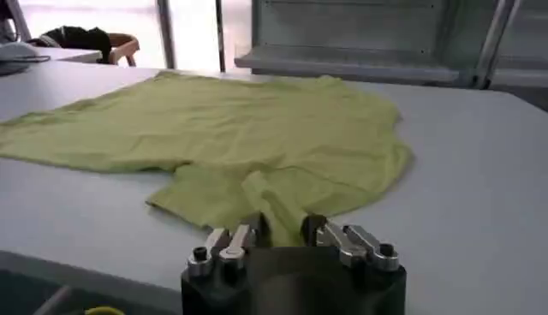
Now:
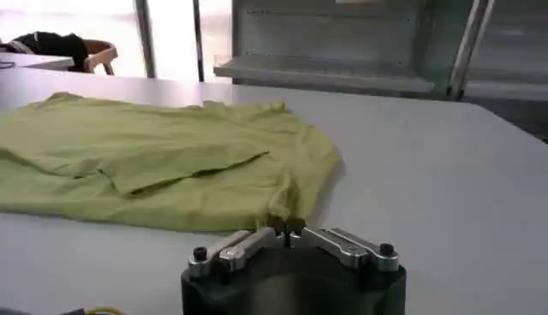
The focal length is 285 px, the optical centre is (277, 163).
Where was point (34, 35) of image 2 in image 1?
[61, 30]
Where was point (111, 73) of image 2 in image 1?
[133, 64]
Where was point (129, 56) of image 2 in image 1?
[150, 48]
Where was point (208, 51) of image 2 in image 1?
[228, 43]
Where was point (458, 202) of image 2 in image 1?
[497, 187]
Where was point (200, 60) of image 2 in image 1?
[222, 51]
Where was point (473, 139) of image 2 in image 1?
[507, 127]
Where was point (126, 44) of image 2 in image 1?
[147, 37]
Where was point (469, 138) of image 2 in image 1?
[503, 126]
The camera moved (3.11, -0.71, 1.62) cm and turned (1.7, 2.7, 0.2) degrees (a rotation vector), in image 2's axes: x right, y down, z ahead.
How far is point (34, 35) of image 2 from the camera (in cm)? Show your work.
Same point in image 1: (61, 30)
Lens distortion: small
With the camera's turn undone = (61, 30) rotated by (-1.7, -2.7, -0.2) degrees = (42, 36)
Disparity in x = 42 - 34 = 8 px, too small to triangulate
Estimated depth ≈ 162.7 cm
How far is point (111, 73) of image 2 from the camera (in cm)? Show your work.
Same point in image 1: (133, 64)
Lens distortion: small
With the camera's turn undone = (133, 64) rotated by (-1.7, -2.7, -0.2) degrees = (117, 72)
Disparity in x = 117 - 111 = 6 px, too small to triangulate
Estimated depth ≈ 161.2 cm
